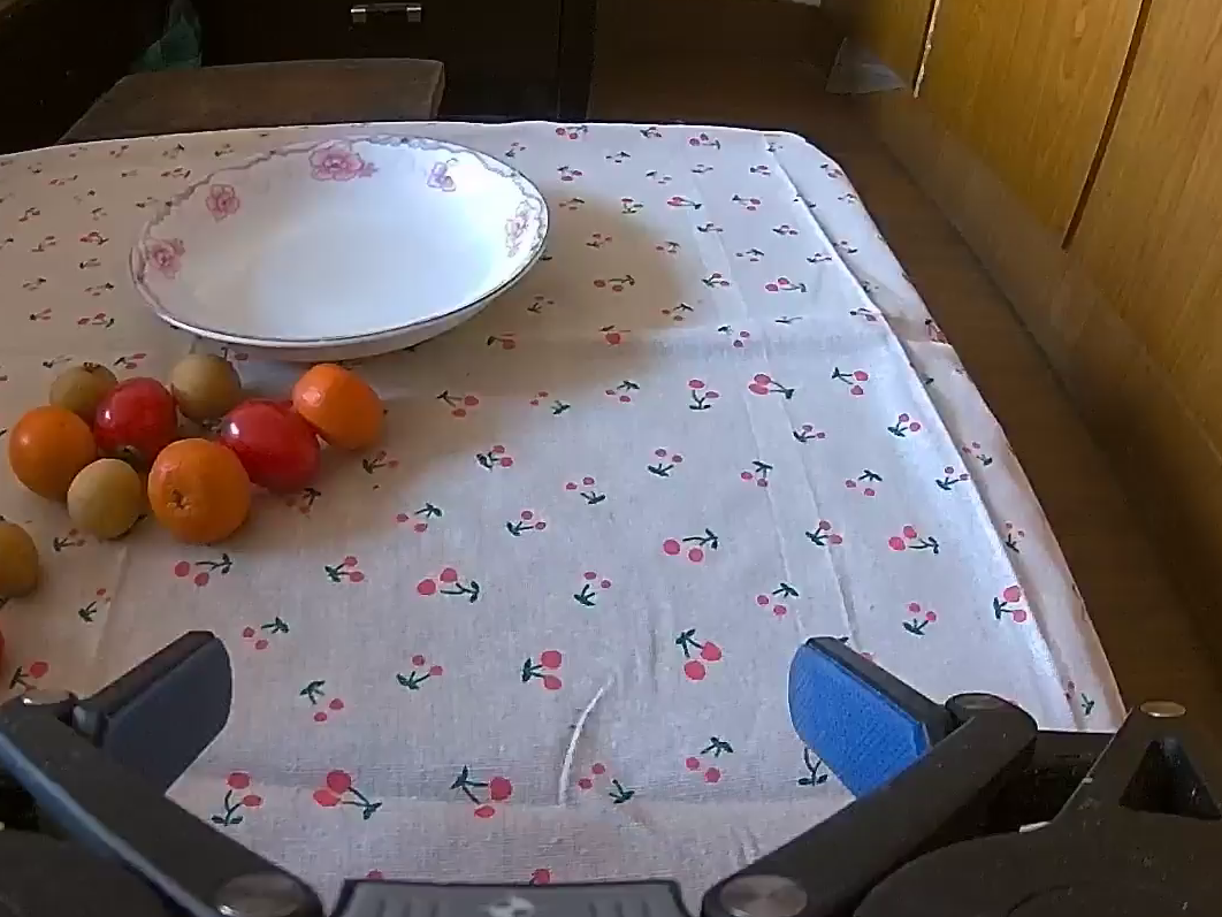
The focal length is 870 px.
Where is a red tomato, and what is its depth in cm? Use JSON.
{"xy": [268, 436], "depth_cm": 27.7}
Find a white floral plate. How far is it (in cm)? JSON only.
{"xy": [371, 244], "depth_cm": 39.6}
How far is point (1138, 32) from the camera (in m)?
0.55
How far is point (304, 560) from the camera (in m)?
0.27
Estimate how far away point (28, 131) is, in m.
0.64
